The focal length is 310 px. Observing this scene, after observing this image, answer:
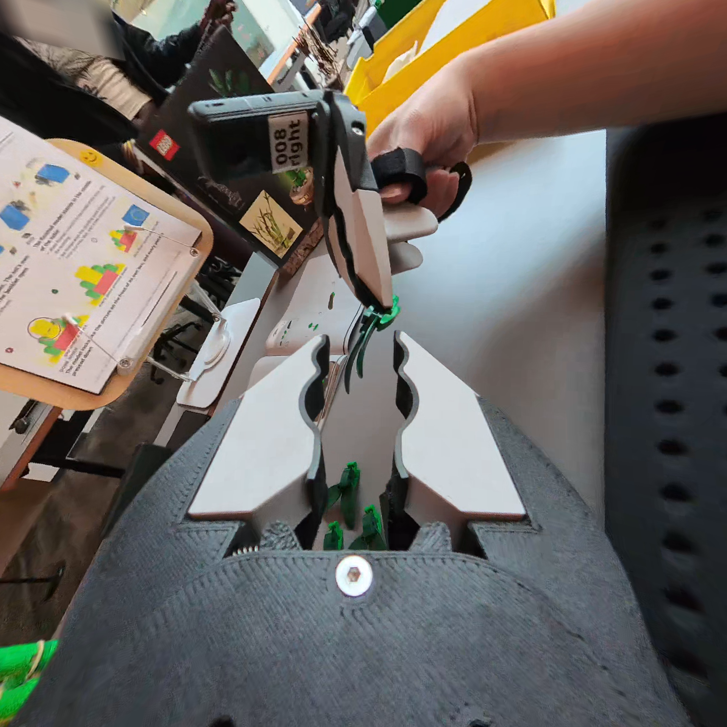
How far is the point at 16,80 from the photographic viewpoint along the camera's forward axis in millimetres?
705

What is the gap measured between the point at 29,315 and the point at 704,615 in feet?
2.063

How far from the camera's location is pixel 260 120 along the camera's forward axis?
7.93 inches

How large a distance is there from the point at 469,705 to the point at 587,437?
19.8 centimetres

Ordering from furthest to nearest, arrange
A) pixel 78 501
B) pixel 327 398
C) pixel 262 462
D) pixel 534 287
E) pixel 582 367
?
1. pixel 78 501
2. pixel 327 398
3. pixel 534 287
4. pixel 582 367
5. pixel 262 462

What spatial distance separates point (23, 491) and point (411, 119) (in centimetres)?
558.2

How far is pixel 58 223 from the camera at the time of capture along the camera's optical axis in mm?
404

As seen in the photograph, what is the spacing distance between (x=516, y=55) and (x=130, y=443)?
3.359 meters

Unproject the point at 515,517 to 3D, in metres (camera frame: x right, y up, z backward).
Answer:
(0.031, -0.031, -0.062)

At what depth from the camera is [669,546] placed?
0.453 ft

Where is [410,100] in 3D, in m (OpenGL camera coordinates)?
(0.033, 0.184, -0.214)

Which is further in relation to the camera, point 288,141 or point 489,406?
point 288,141

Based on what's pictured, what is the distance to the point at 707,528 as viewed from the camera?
13.4 centimetres

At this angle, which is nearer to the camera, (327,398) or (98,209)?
(327,398)

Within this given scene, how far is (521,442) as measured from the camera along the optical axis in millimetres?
79

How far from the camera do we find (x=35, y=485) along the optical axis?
3.610 m

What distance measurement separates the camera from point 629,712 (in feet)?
0.124

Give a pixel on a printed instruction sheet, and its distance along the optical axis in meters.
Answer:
[78,255], 0.411 meters
